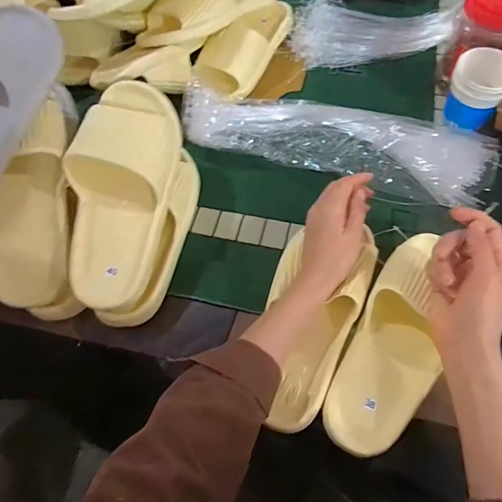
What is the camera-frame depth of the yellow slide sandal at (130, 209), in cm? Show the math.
Opposite edges: (142, 81), (88, 308)
True span across the view: about 25.3 cm
Apparent span = sqrt((142 - 88)^2 + (308 - 81)^2) = 233 px
Focal length: about 390 px
Distance from the camera = focal length * true span / apparent span = 390 * 25.3 / 233 = 42.3 cm
